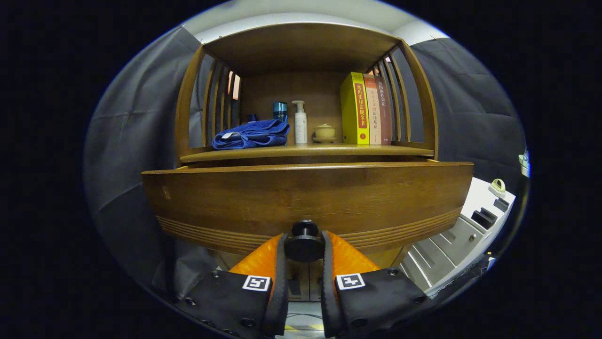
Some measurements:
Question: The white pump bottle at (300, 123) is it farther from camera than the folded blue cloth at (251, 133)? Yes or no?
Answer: Yes

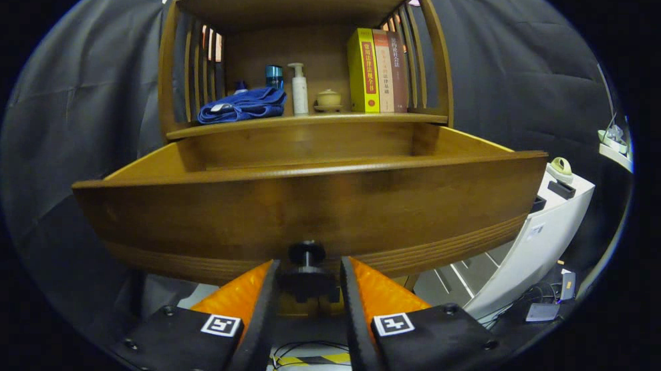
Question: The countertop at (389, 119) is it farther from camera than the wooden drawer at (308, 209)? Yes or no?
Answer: Yes

